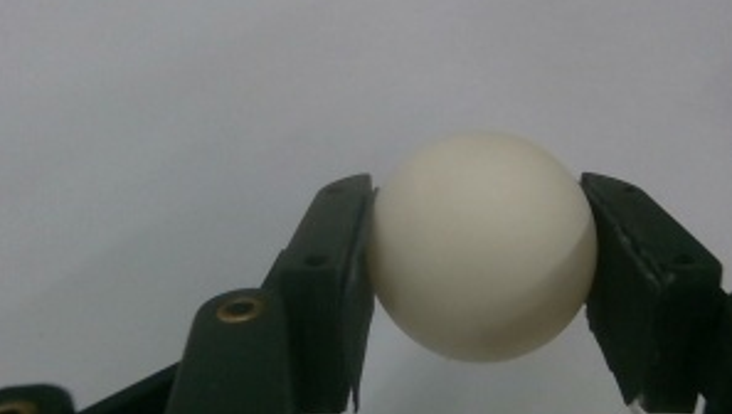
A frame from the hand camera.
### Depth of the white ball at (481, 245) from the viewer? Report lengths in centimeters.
7 centimeters.

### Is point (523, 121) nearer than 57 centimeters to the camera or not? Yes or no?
Yes.

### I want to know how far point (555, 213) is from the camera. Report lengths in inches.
3 inches.

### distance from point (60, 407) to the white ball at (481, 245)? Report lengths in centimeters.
5 centimeters.

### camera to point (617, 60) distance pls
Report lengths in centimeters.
26 centimeters.

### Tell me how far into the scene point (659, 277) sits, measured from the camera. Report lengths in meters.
0.06 meters.

